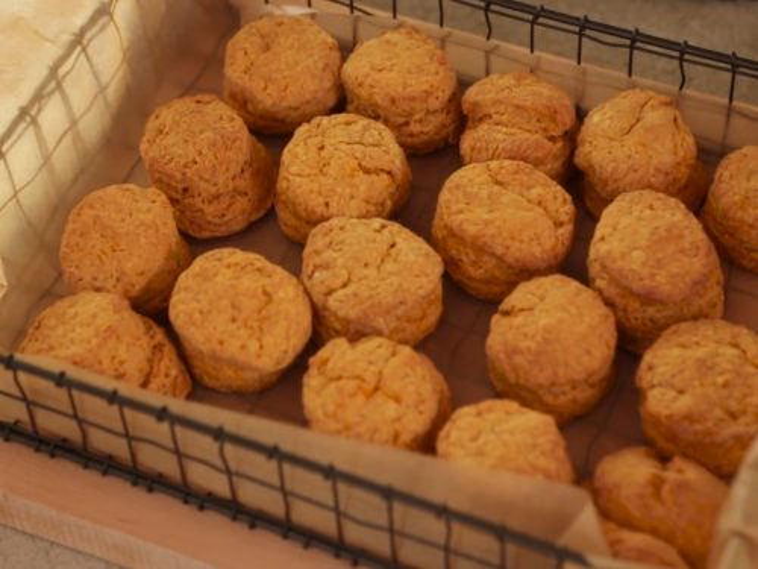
Tell me how long the biscuit near column 108, row 342 is, end to end. [mm] Roughly is fine. Number only.
62
